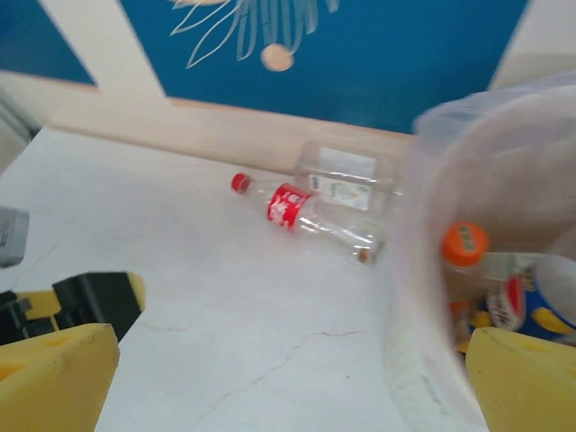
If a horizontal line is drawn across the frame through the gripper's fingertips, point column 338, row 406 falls below it.
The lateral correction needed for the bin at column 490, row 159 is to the right.
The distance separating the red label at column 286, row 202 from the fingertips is 397 mm.
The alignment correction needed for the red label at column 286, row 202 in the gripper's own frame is 5 mm to the left and 130 mm down.
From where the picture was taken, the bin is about 284 mm away.
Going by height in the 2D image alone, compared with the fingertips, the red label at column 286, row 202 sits higher.
